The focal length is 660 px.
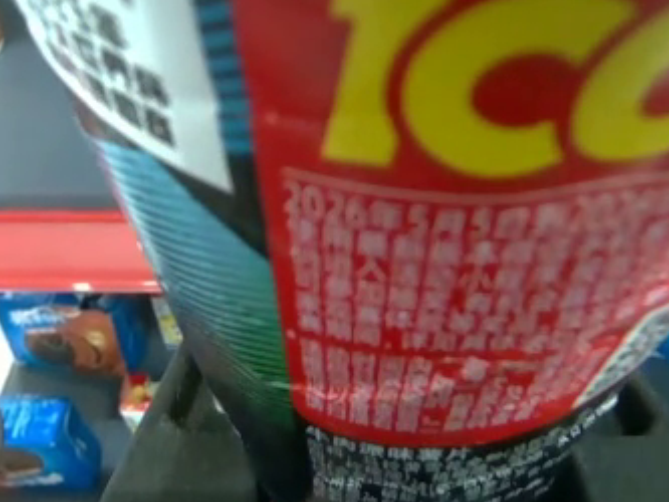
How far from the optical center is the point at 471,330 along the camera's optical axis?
4.7 cm

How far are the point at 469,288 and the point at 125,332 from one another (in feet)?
2.031

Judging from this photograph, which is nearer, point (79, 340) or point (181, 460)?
point (181, 460)

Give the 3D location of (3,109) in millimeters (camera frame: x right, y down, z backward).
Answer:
(-158, -67, -310)

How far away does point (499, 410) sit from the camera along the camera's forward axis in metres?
0.055

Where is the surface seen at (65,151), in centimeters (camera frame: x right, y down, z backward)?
(-12.2, -4.5, -29.5)

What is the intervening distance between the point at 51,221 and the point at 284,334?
0.260m

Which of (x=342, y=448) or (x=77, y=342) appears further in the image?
(x=77, y=342)

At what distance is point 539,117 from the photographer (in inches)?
1.33

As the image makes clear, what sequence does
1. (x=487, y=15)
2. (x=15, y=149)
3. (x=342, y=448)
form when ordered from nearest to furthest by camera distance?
(x=487, y=15), (x=342, y=448), (x=15, y=149)

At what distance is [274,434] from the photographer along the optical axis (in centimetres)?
6.4

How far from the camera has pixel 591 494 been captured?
0.227 feet

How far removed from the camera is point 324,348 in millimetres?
50

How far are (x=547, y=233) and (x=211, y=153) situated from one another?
21 millimetres

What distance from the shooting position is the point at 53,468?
1.847 ft

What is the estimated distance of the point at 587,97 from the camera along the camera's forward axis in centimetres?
3.3

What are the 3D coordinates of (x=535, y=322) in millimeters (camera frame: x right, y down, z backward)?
(14, 5, -46)

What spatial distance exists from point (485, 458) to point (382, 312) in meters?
0.024

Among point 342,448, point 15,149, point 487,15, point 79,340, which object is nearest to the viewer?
point 487,15

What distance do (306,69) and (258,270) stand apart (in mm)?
17

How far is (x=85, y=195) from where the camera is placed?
0.280 metres

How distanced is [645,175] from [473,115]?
11 mm

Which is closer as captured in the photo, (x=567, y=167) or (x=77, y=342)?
(x=567, y=167)
